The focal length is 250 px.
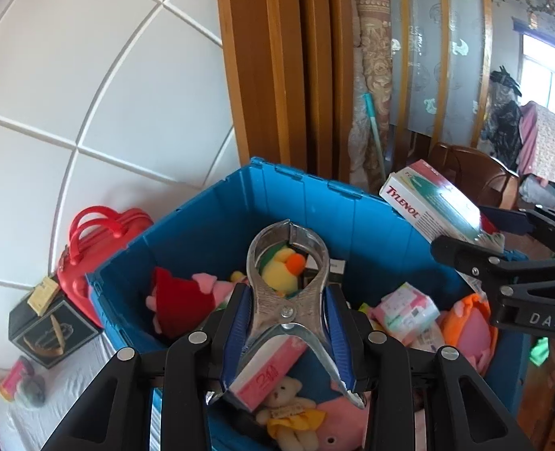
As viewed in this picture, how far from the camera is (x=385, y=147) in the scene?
1.114m

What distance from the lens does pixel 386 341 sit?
0.239 feet

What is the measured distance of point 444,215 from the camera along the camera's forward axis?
135mm

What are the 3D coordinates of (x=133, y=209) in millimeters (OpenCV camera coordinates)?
(-368, -42, 557)

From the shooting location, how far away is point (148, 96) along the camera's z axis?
51.2cm

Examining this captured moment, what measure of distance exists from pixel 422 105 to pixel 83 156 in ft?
4.763

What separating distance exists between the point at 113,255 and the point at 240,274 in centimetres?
26.0

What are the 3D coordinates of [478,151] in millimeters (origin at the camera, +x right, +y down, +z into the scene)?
(793, -298, 713)

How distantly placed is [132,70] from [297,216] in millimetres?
545

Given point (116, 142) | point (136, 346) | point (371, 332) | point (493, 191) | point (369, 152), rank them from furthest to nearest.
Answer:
point (369, 152), point (493, 191), point (116, 142), point (136, 346), point (371, 332)

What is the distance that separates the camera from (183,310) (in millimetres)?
364

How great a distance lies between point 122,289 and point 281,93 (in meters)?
0.622

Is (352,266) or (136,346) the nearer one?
(136,346)

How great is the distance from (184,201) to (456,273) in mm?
730

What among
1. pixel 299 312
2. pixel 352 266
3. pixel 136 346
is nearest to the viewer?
pixel 299 312

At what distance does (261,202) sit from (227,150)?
32.1cm

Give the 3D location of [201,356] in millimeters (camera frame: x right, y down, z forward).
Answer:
(-26, 44, 73)

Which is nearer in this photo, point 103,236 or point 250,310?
point 250,310

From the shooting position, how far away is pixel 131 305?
0.349m

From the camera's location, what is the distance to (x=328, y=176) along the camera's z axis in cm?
95.8

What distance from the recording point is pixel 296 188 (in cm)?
46.5

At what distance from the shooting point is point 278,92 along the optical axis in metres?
0.641

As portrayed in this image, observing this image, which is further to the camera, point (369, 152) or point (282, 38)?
point (369, 152)
